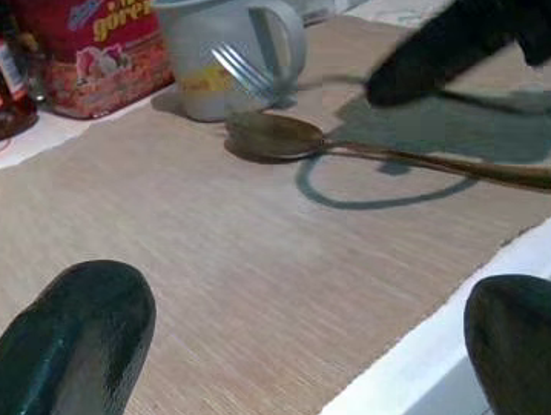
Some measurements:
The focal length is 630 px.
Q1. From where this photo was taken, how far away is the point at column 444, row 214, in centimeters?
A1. 27 cm.

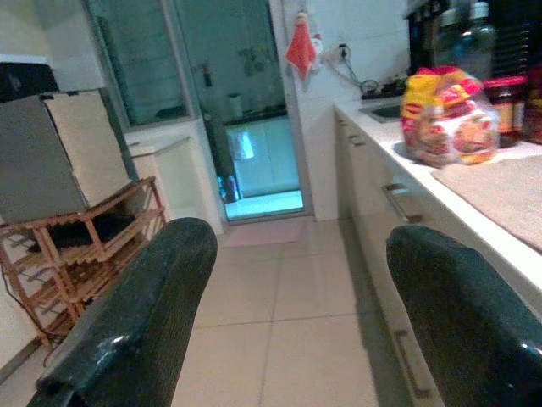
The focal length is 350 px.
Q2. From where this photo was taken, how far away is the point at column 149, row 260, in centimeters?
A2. 7 cm.

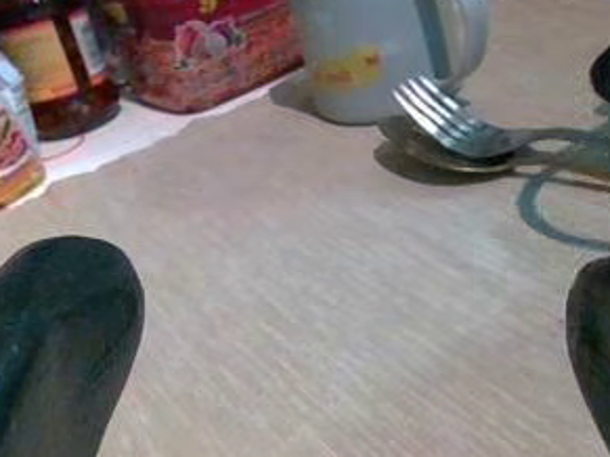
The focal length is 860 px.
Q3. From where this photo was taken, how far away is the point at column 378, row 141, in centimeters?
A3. 40 cm.

